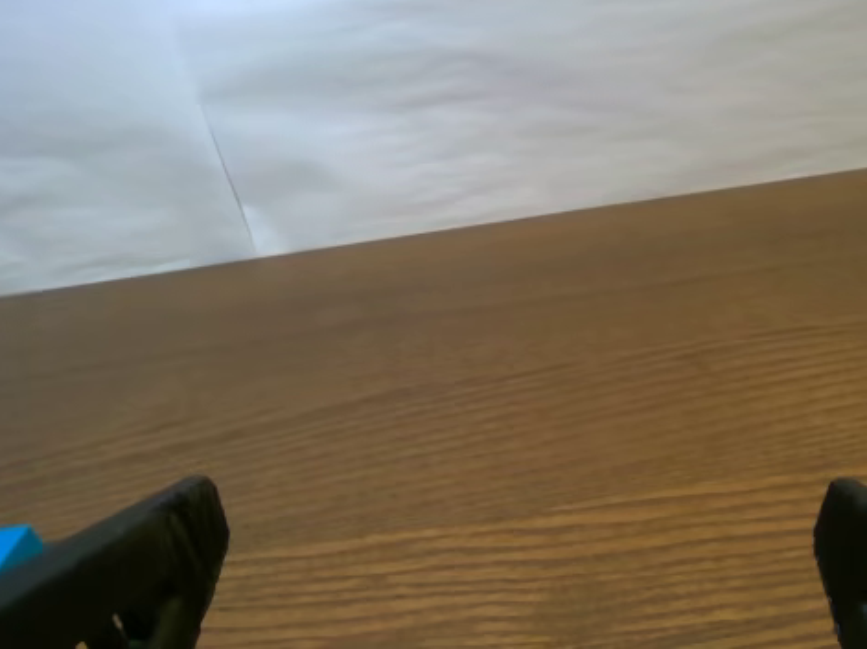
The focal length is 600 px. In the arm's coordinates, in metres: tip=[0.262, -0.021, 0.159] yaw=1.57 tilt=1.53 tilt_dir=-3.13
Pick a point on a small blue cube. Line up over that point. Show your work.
Small blue cube: at (4, 546)
Spot straight below the gripper: below the picture
Error right in the picture: about -0.281 m
Error up in the picture: about 0.129 m
Picture right, in the arm's axes = (cos(yaw), sin(yaw)) = (cos(1.57), sin(1.57)) = (0.001, 1.000)
Picture up, in the arm's axes = (-sin(yaw), cos(yaw)) = (-1.000, 0.001)
Move = error right * picture right + error up * picture up = -0.281 * (0.001, 1.000) + 0.129 * (-1.000, 0.001) = (-0.129, -0.281) m
Target = tip + move = (0.262, -0.021) + (-0.129, -0.281) = (0.133, -0.302) m
Length of the move = sqrt((-0.129)^2 + (-0.281)^2) = 0.309 m
Already lined up (within 0.02 m)? 0.309 >= 0.02, so no
